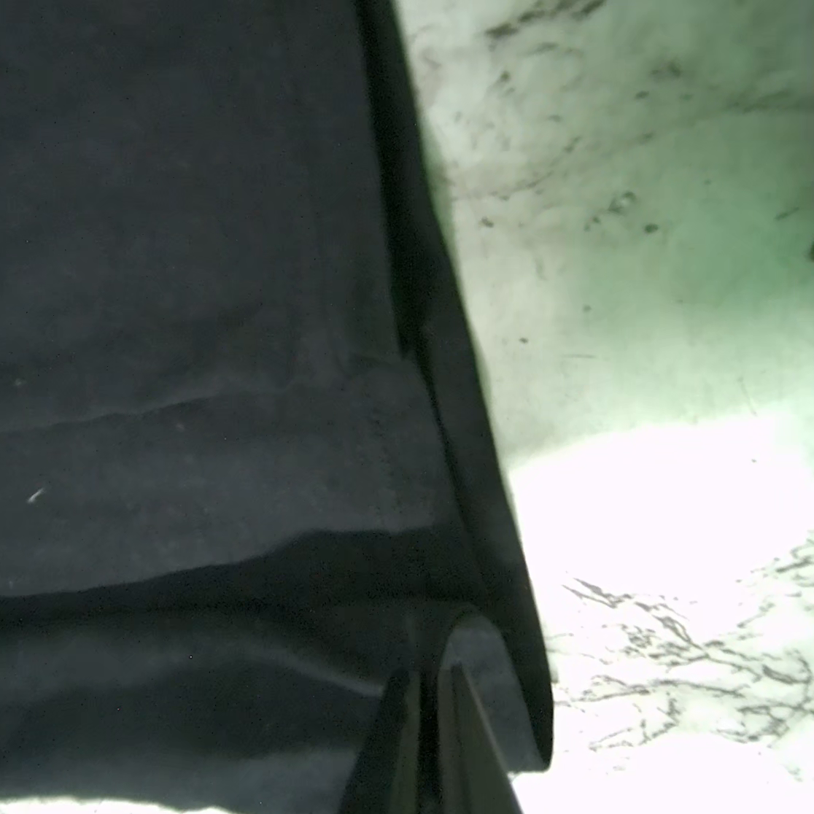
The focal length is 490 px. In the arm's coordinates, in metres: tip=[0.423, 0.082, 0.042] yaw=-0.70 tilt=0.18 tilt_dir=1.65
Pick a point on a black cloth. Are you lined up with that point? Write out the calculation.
Black cloth: at (130, 502)
Going straight down, the gripper lands at: (453, 582)
Error right in the image ~ -0.084 m
Error up in the image ~ 0.019 m
Image right, in the arm's axes = (cos(yaw), sin(yaw)) = (cos(-0.70), sin(-0.70)) = (0.765, -0.644)
Image up, in the arm's axes = (-sin(yaw), cos(yaw)) = (0.644, 0.765)
Move = error right * image right + error up * image up = -0.084 * (0.765, -0.644) + 0.019 * (0.644, 0.765) = (-0.052, 0.069) m
New position = tip + move = (0.423, 0.082) + (-0.052, 0.069) = (0.371, 0.151) m
Length of the move = sqrt((-0.052)**2 + 0.069**2) = 0.086 m
Lined up (within 0.02 m)? 0.086 >= 0.02, so no
